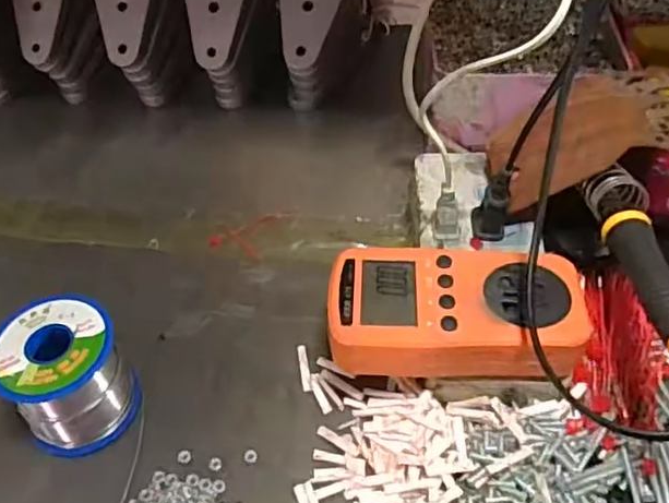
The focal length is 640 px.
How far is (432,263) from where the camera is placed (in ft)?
1.16

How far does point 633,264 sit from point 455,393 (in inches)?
4.44

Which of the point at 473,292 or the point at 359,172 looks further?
the point at 359,172

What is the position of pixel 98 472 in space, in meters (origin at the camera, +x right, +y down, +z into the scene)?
(-0.130, 0.122, 0.348)

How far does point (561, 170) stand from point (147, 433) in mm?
290

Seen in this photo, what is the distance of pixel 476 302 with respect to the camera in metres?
0.34

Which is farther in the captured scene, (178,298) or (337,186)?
(337,186)

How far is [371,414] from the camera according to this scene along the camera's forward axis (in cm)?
35.8

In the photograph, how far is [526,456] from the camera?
0.34m

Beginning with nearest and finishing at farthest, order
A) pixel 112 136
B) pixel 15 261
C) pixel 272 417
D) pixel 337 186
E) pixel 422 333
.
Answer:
pixel 422 333
pixel 272 417
pixel 15 261
pixel 337 186
pixel 112 136

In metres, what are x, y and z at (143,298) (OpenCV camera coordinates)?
(-0.129, 0.031, 0.426)

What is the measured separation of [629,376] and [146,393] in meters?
0.27

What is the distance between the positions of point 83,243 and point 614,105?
0.37 meters

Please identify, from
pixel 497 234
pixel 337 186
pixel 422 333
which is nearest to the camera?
pixel 422 333

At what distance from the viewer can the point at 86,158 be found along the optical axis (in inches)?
21.45

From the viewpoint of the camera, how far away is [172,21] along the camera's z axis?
0.56 metres

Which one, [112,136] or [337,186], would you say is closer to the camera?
[337,186]

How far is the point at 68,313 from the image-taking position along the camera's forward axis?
0.34m

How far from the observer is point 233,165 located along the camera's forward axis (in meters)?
0.53

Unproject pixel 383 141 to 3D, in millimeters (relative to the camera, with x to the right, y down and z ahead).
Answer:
(40, -92, 540)

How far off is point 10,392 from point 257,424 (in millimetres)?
133

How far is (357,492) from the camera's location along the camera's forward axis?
0.33 m

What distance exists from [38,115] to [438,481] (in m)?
0.48
